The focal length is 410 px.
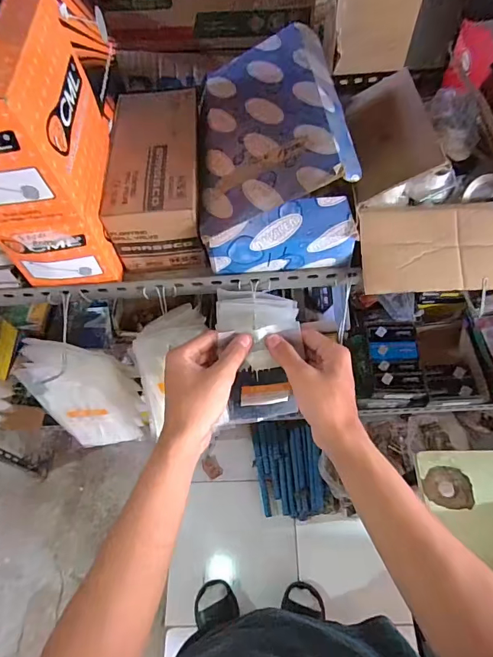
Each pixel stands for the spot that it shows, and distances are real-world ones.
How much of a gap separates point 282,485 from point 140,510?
1.094m

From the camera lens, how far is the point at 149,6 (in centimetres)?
69.9

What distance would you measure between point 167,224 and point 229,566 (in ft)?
3.838

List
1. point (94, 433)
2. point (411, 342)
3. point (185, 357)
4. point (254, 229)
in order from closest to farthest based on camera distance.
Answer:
point (185, 357) → point (254, 229) → point (94, 433) → point (411, 342)

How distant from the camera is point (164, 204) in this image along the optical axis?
46.8 centimetres

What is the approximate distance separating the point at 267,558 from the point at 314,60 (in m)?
1.316

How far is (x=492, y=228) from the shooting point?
50.7 cm

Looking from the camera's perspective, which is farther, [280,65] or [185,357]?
[280,65]

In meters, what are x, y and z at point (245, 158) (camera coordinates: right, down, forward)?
(-0.001, -0.200, 0.484)

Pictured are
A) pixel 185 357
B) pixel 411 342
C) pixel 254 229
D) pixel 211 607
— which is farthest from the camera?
pixel 211 607

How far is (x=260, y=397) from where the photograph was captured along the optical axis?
19.66 inches

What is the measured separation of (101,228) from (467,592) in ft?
1.642

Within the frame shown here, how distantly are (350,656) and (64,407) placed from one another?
461 mm

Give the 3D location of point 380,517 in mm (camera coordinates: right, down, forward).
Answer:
(125, 175, 380)

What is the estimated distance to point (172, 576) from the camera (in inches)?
50.33

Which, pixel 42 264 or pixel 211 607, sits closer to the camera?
pixel 42 264

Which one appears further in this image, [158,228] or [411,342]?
[411,342]

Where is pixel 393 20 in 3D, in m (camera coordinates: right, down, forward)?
(0.379, -0.796, 1.060)

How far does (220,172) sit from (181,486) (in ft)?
1.160

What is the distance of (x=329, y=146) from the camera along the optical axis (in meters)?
0.433

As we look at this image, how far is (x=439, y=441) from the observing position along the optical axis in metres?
1.340

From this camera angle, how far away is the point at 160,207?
467 millimetres

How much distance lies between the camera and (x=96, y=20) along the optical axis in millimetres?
512
